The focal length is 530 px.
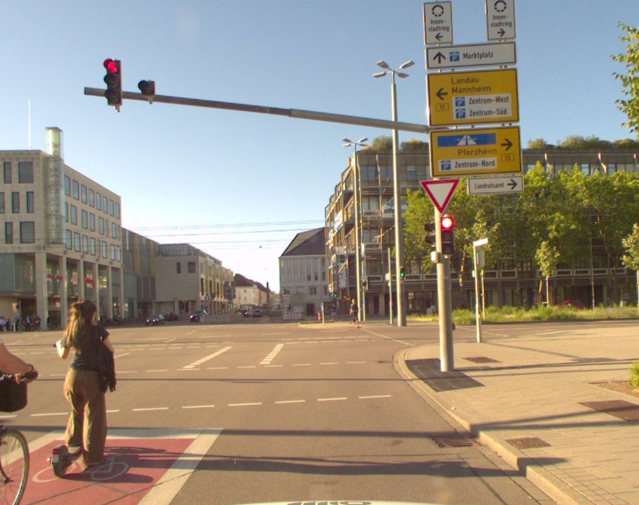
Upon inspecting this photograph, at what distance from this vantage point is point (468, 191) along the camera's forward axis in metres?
11.3

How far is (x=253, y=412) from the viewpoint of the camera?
24.0 ft

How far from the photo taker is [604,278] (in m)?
68.3

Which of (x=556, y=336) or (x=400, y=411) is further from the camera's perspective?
(x=556, y=336)

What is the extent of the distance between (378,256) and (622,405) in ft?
198

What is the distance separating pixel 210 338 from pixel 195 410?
55.8 feet

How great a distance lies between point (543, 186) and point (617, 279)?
16.5 metres

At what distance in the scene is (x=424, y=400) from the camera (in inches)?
313

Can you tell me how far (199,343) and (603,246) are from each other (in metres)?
63.6

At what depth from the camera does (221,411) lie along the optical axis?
24.2 ft

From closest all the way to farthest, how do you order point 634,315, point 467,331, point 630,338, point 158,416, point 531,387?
point 158,416 → point 531,387 → point 630,338 → point 467,331 → point 634,315

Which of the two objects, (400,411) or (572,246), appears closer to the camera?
(400,411)

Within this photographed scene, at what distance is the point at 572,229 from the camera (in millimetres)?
53818

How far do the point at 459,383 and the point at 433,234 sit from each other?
51844 millimetres

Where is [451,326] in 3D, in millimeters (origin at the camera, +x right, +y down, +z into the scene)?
(6936, 3887, 27268)

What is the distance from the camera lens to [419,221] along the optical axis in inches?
2287

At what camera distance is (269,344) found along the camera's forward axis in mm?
19629

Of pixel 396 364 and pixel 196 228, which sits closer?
pixel 396 364

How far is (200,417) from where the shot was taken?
6.96 metres

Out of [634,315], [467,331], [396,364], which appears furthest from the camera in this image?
[634,315]

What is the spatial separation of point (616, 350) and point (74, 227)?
70.8 meters

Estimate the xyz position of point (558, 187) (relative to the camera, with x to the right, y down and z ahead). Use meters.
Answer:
(26.12, -6.85, 57.91)

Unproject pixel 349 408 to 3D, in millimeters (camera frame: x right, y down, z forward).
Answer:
(448, 2225, 7427)
